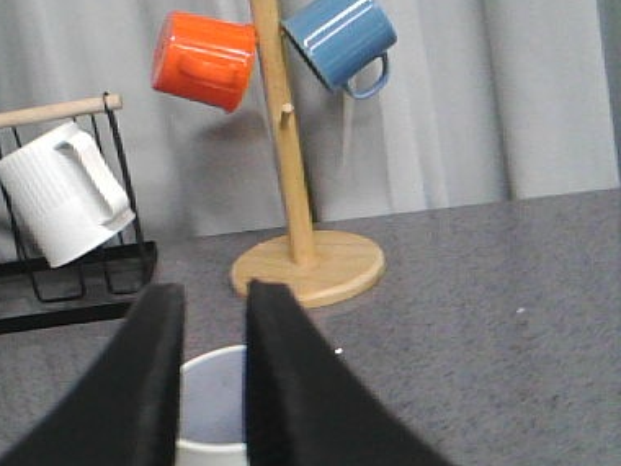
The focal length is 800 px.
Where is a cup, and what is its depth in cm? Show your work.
Location: (340, 31)
Endpoints: (312, 69), (385, 14)
Apparent span = sqrt((385 - 312)^2 + (69 - 14)^2) = 91 px
Physical span ≈ 7.1 cm
Depth = focal length * physical span / apparent span = 800 * 7.1 / 91 = 62.4 cm
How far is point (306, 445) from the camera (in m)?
0.07
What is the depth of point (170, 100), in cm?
81.6
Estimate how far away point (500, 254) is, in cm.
66.5
